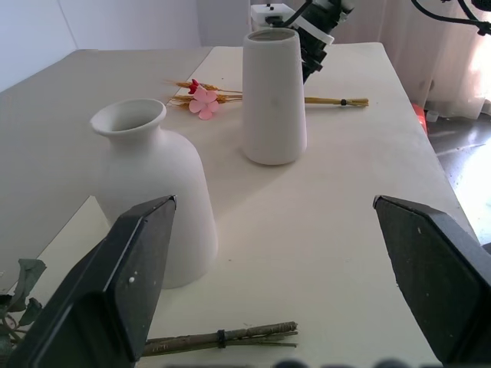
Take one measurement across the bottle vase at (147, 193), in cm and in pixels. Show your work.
Physical span ≈ 7.6 cm
Edge pixels: (99, 204), (205, 182)
Span in pixels = √((205 - 99)² + (204 - 182)²) = 108 px
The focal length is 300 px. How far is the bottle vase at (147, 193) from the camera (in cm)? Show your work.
Depth = focal length · physical span / span in pixels = 300 · 7.6 / 108 = 21.1 cm
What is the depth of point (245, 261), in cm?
26.8
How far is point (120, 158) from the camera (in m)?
0.188
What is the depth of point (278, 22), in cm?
37.9
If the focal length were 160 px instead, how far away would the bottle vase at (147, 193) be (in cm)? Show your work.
Depth = focal length · physical span / span in pixels = 160 · 7.6 / 108 = 11.3 cm
